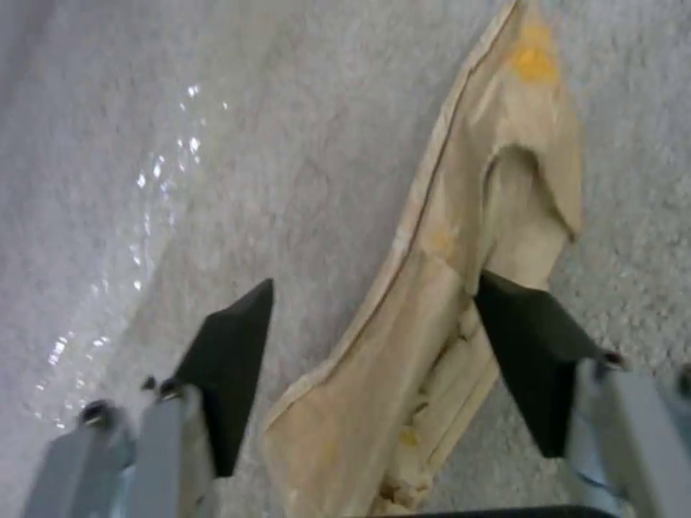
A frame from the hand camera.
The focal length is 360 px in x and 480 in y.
[request] how far the surface at (247, 282) from the surface at (580, 252)
(Unit: inches)
[reply] 5.9 inches
[request] Camera-wise, the surface at (329, 191) or the surface at (96, 231), which is closer?
[reply] The surface at (329, 191)
[request] What's the distance from my viewpoint to the surface at (304, 103)? (Unit: inches)
[reply] 7.1 inches
[request] depth of the surface at (247, 282)
(Unit: inches)
[reply] 7.1 inches
[request] Of the surface at (580, 252) and the surface at (272, 53), which is a longer way from the camera?
[reply] The surface at (272, 53)
[request] Straight-line distance, the surface at (329, 191) to the surface at (304, 103)? (Unit: inches)
[reply] 1.5 inches
[request] How far off is the surface at (272, 53) from the surface at (96, 231)? (Unit: inches)
[reply] 5.2 inches
